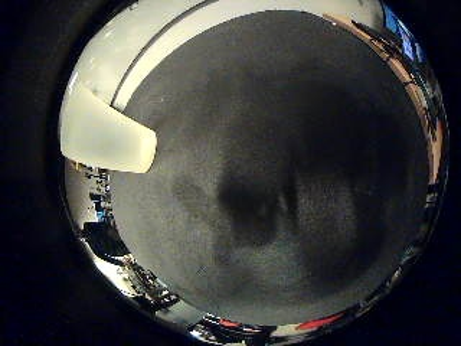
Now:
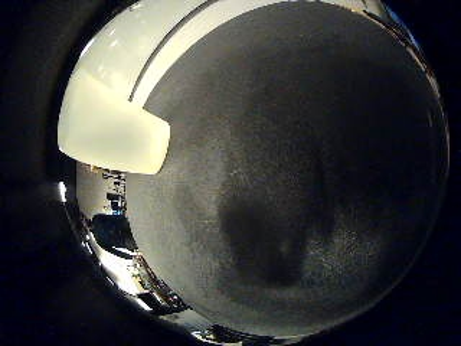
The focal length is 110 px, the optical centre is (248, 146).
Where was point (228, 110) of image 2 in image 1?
[200, 124]
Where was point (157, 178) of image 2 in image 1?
[148, 174]
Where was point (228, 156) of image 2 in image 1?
[199, 157]
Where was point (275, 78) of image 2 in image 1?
[234, 101]
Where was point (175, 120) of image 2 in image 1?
[160, 127]
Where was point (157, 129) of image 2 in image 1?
[148, 135]
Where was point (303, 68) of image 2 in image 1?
[255, 93]
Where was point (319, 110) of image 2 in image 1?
[256, 128]
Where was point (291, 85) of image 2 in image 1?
[243, 108]
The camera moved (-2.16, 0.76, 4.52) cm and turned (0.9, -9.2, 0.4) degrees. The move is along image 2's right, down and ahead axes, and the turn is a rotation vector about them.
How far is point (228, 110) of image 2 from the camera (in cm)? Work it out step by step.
In image 1: (200, 124)
Lens distortion: small
With the camera's turn undone = (200, 124) rotated by (-0.9, 9.2, -0.4) degrees = (220, 127)
Disparity in y = 127 - 110 = 17 px
Pixels from centre = 127 - 146 = -19 px
Depth = (focal length * move down - pixels from centre * move ahead) / disparity = (110 * 0.76 - (-19) * 4.52) / 17 = (83.6 - (-85.88)) / 17 = 169.48 / 17 = 10.0 cm
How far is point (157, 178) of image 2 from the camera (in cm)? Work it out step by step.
In image 1: (148, 174)
Lens distortion: too large to triangulate
Estimated depth: about 11.8 cm
